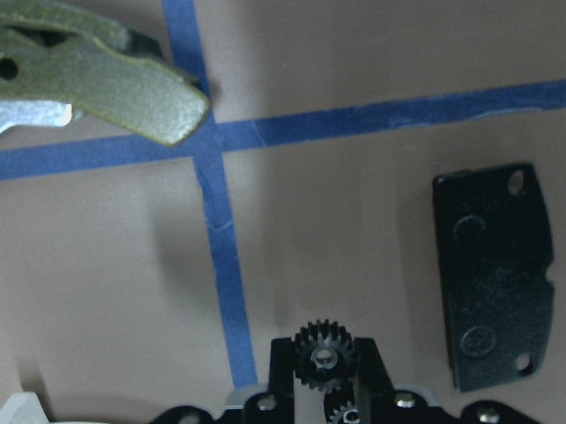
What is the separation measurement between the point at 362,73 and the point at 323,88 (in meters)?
0.014

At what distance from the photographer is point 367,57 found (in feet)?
0.480

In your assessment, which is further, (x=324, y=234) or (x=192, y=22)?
(x=324, y=234)

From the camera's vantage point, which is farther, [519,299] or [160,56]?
[519,299]

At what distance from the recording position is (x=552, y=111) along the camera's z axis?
155 millimetres

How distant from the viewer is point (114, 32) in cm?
11.2

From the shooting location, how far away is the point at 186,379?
17.7 centimetres

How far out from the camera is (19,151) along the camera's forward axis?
0.486 feet

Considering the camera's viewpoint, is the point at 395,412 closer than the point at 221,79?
Yes

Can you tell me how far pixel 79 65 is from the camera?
123 millimetres

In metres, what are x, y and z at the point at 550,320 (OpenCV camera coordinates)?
(0.104, 0.042, 0.167)

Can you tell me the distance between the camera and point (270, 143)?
152mm

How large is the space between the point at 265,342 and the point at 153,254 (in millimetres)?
56

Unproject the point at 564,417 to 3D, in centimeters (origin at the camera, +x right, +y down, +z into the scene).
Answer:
(12.7, 9.3, 19.5)

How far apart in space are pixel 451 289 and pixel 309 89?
0.089 metres

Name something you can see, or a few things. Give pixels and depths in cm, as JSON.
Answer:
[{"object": "small black bearing gear", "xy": [323, 351], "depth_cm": 14.5}]

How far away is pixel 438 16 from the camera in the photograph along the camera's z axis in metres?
0.144

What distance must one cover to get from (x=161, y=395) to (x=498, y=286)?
139 millimetres
